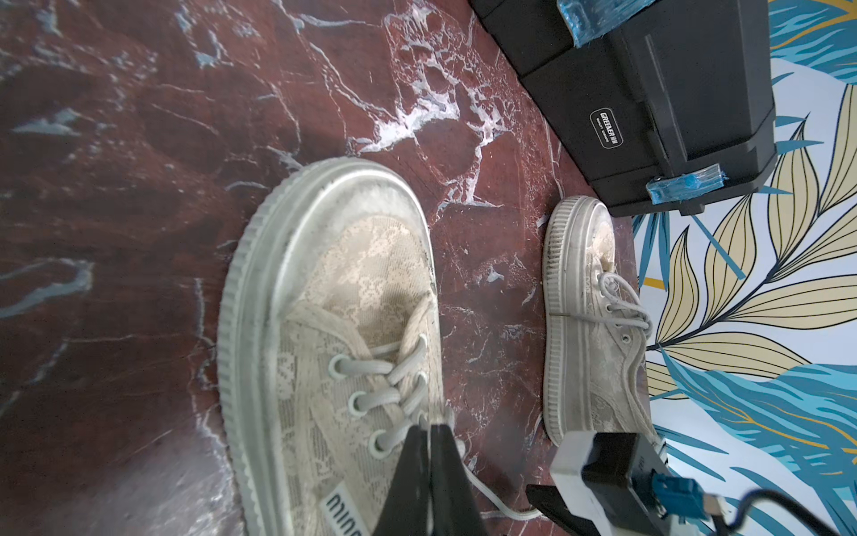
**Question:** How big a vertical shift, in the gripper frame, aims the gripper at the marble (cm)?
**Answer:** I'd say 8.8 cm up.

**Question:** To center the gripper on the black toolbox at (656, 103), go left or right?
**Answer:** Right, no doubt.

**Question:** How far must the arm move sideways so the gripper is aligned with the marble (cm)?
**Answer:** I'd say 10.9 cm to the left.

**Question:** For the black toolbox, give the up-or-down offset from the gripper's boresight in the wrist image. (in cm)
**Answer:** I'd say 8.9 cm up.

**Question:** What's the approach distance from the fingertips to the black toolbox (cm)?
**Answer:** 27.1 cm ahead.

